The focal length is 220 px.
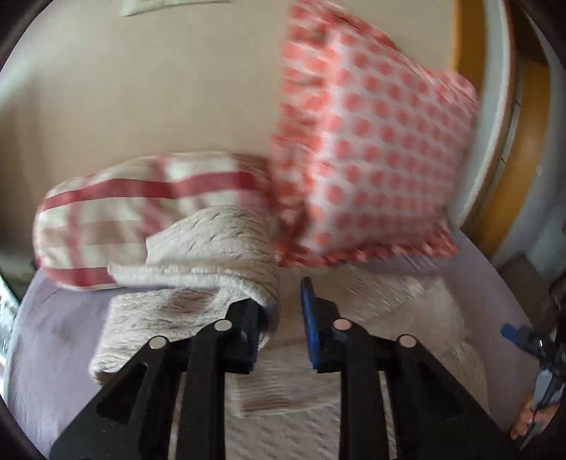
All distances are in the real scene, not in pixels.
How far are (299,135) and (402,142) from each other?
161 mm

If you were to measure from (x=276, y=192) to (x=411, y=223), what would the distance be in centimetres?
27.3

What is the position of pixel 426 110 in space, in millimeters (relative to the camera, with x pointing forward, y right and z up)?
(257, 237, 199)

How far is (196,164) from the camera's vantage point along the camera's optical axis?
28.1 centimetres

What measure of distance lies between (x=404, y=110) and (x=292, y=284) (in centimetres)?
32.0

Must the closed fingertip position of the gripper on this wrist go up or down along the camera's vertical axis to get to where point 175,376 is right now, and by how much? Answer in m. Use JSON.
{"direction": "down", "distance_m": 0.018}

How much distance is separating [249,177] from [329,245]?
16.2 centimetres

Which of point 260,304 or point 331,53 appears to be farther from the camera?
point 331,53

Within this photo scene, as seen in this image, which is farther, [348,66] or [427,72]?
[427,72]

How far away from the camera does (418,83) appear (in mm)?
237

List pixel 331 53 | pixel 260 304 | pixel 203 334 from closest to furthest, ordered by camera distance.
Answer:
1. pixel 203 334
2. pixel 260 304
3. pixel 331 53

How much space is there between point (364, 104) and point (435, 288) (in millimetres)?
333

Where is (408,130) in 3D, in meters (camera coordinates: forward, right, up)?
(0.269, 0.197, 0.157)

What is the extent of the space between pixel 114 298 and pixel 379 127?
0.456 m

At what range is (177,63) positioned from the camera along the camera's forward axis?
0.235m

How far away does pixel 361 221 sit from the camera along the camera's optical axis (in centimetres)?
33.0

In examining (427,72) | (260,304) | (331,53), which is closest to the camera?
(260,304)

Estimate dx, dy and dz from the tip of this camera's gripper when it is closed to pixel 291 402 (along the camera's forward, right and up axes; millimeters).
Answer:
(52, 11, -151)

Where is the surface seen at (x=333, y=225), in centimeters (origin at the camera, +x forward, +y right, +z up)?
(32.1, 7.8, 0.9)

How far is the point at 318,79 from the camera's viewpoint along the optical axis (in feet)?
0.801

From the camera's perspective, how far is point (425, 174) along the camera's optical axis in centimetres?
32.4

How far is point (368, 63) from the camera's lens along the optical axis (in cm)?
22.0

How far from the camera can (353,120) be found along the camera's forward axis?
25.8cm

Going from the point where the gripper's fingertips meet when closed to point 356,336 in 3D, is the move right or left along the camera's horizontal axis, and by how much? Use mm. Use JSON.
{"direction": "right", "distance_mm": 27}

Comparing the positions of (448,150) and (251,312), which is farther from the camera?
(448,150)

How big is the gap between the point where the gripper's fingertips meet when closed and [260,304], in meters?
0.037

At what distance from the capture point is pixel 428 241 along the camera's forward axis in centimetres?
45.2
